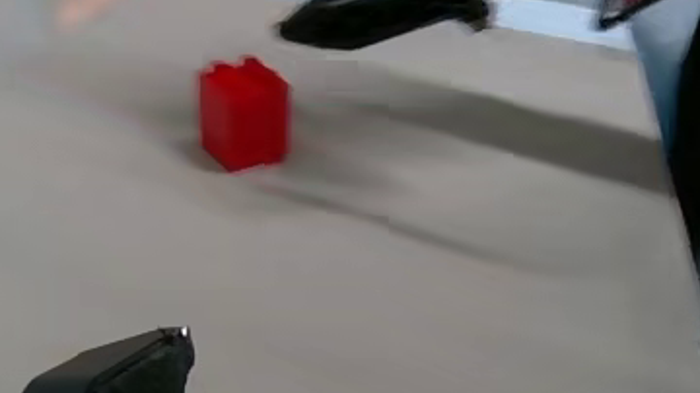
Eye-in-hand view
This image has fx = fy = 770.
Operator: How far should the jaws open to grab the red cube in millimetres? Format: JSON
Robot: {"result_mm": 41}
Operator: Estimate how far from the lens the red cube is. Use millimetres. Format: JSON
Robot: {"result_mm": 339}
